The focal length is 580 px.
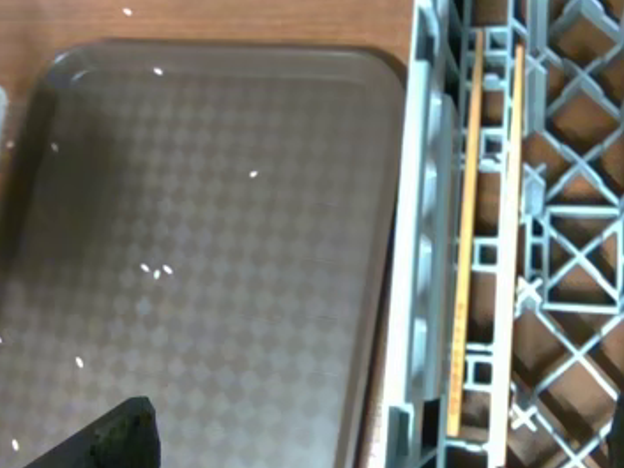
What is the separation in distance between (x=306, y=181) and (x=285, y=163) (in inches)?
0.81

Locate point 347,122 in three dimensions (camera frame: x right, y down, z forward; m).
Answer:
(0.025, -0.074, 0.381)

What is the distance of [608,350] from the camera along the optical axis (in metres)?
0.296

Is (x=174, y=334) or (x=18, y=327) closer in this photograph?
(x=174, y=334)

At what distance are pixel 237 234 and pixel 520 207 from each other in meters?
0.186

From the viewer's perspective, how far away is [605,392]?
0.292 metres

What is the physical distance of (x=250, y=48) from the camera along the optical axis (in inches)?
16.29

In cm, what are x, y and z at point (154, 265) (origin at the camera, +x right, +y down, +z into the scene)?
(-10.6, 2.2, 41.4)

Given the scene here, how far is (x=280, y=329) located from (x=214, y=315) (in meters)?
0.048

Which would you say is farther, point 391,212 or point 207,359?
point 207,359

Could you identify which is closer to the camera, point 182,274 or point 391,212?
point 391,212

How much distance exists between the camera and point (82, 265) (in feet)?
1.434

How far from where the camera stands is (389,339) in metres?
0.246

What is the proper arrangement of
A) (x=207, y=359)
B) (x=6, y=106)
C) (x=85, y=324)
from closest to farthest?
(x=207, y=359)
(x=85, y=324)
(x=6, y=106)

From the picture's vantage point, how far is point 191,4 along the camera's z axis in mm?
449

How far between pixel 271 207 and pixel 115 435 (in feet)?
1.012

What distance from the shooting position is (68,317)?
43.3cm

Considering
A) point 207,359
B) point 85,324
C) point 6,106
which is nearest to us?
point 207,359

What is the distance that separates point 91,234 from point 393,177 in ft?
0.745

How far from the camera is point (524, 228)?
0.314 metres

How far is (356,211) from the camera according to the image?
36.6 cm

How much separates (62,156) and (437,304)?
0.321m

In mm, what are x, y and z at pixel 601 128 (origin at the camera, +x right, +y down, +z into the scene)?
(170, -62, 316)
